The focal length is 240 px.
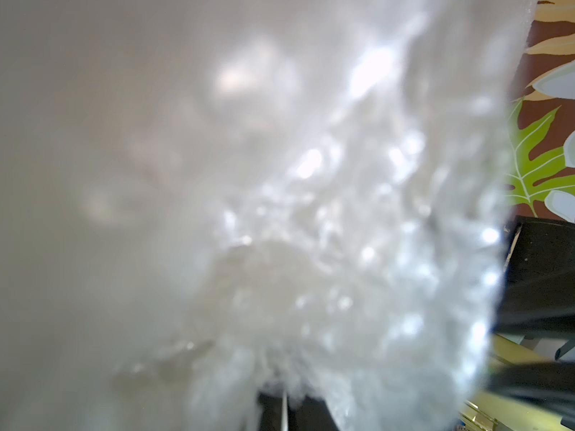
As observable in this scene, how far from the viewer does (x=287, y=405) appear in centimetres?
6.5

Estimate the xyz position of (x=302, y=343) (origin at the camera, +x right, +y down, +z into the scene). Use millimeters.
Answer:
(6, 44, 91)

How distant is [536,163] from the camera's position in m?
0.47

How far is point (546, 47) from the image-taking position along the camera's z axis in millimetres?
399

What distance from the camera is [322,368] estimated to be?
86 mm

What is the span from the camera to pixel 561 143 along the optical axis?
44.1cm

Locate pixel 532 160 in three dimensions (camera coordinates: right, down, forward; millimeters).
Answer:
(467, -98, 466)

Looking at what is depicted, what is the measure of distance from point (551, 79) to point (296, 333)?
1.981ft

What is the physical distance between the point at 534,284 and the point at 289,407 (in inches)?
3.61

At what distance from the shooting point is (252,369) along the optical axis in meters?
0.08

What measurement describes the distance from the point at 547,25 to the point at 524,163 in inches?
8.36

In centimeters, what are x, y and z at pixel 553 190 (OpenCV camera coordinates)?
(50.9, -4.5, 46.9)

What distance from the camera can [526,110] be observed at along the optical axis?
0.45 m

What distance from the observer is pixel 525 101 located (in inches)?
17.30

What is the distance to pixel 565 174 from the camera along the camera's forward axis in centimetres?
45.4
